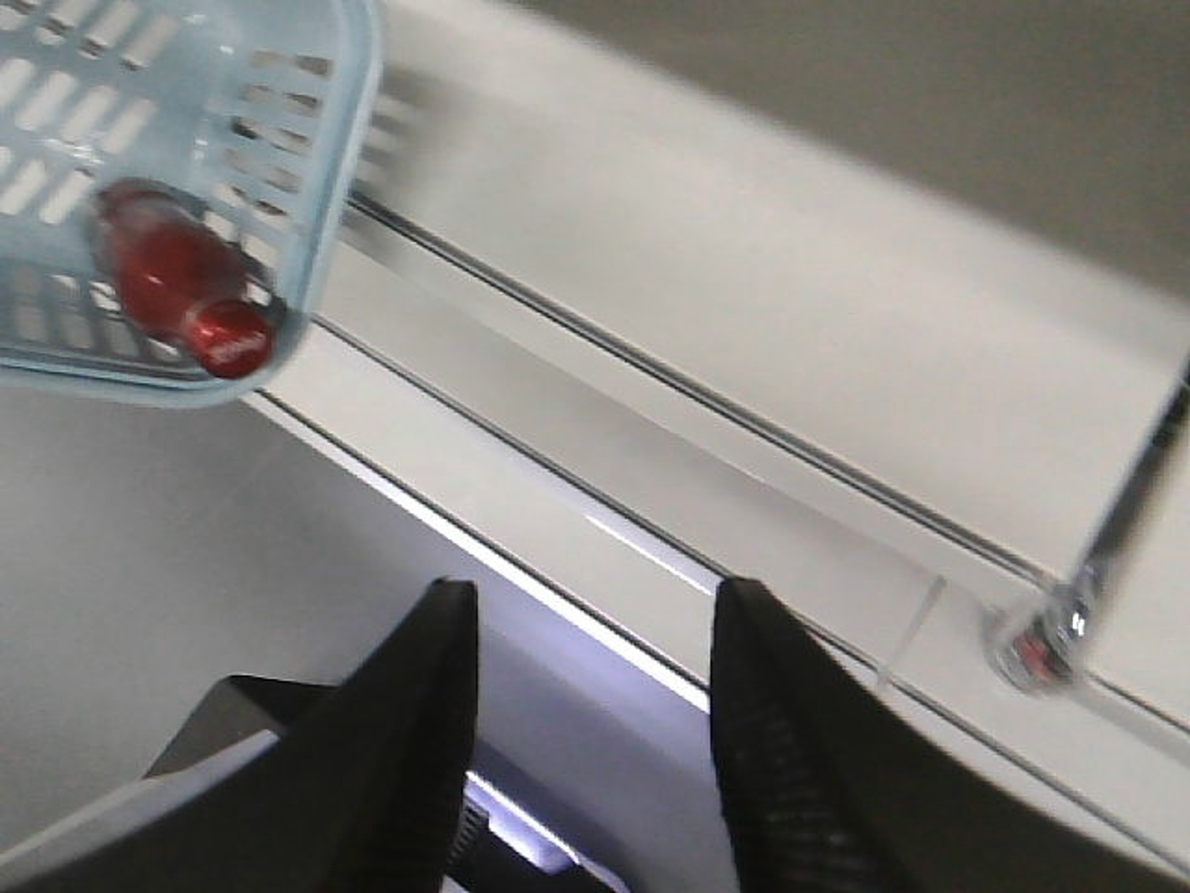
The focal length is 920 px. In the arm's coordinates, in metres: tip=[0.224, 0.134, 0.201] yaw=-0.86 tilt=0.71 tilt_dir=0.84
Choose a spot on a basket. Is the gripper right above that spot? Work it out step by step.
Basket: at (281, 112)
Where the gripper would land: (673, 725)
Gap right in the picture: about -0.164 m
Gap up in the picture: about 0.249 m
Picture right, in the arm's axes = (cos(yaw), sin(yaw)) = (cos(-0.86), sin(-0.86)) = (0.652, -0.758)
Picture up, in the arm's axes = (-sin(yaw), cos(yaw)) = (0.758, 0.652)
Move = gap right * picture right + gap up * picture up = -0.164 * (0.652, -0.758) + 0.249 * (0.758, 0.652) = (0.082, 0.287) m
New position = tip + move = (0.224, 0.134) + (0.082, 0.287) = (0.306, 0.421) m
Length of the move = sqrt(0.082^2 + 0.287^2) = 0.298 m
Lined up (within 0.02 m)? 0.298 >= 0.02, so no
